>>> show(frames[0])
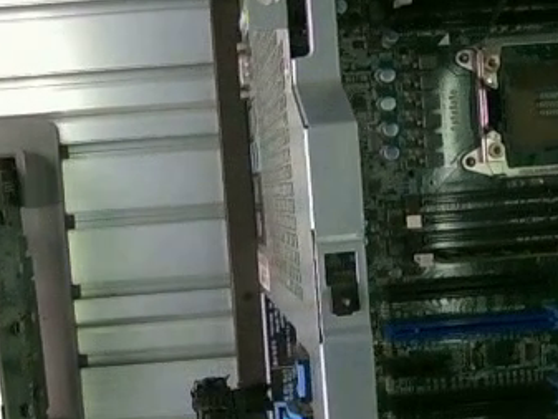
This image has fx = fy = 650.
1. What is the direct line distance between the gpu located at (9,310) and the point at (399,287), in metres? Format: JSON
{"result_m": 0.203}
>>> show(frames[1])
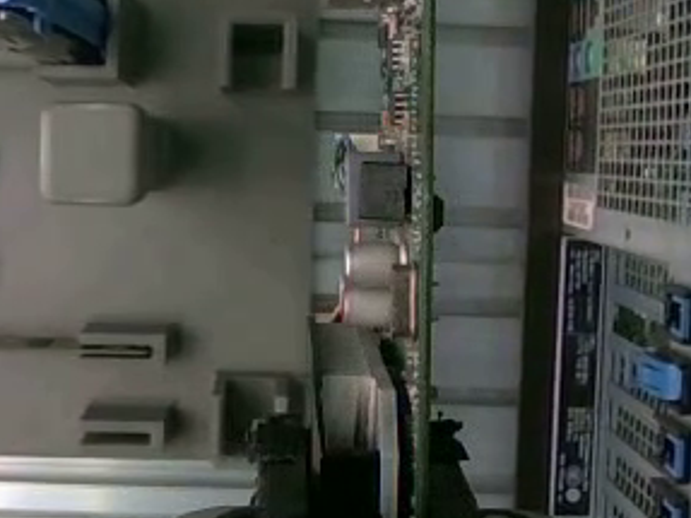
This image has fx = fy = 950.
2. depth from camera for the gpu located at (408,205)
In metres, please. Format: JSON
{"result_m": 0.146}
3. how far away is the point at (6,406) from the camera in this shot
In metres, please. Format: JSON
{"result_m": 0.408}
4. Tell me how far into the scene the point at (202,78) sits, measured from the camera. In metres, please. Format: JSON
{"result_m": 0.399}
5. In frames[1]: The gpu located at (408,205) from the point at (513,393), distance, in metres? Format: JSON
{"result_m": 0.295}
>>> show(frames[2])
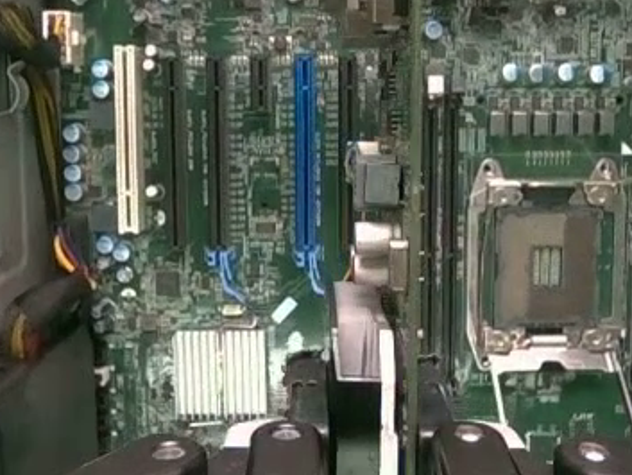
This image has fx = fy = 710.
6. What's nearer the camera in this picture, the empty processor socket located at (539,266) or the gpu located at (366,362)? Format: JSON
{"result": "gpu"}
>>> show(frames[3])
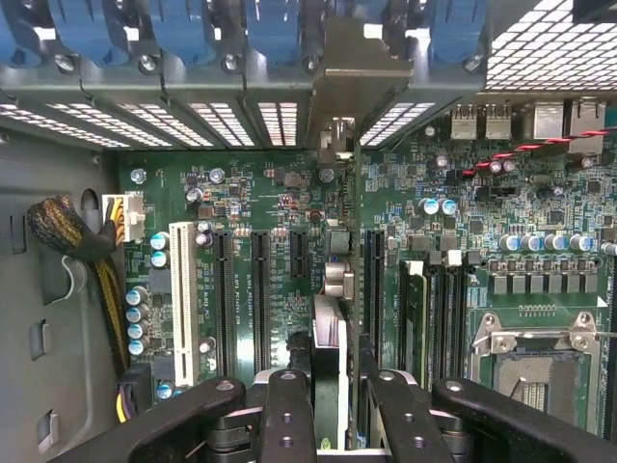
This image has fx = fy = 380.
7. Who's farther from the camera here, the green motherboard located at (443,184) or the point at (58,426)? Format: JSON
{"result": "green motherboard located at (443,184)"}
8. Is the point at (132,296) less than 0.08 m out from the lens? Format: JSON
{"result": false}
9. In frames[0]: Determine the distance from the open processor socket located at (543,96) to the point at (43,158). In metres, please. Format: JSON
{"result_m": 0.274}
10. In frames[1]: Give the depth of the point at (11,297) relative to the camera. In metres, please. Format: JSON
{"result_m": 0.404}
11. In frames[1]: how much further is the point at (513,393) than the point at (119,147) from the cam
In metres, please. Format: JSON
{"result_m": 0.163}
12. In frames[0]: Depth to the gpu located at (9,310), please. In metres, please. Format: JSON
{"result_m": 0.288}
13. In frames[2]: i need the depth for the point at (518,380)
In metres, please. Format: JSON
{"result_m": 0.349}
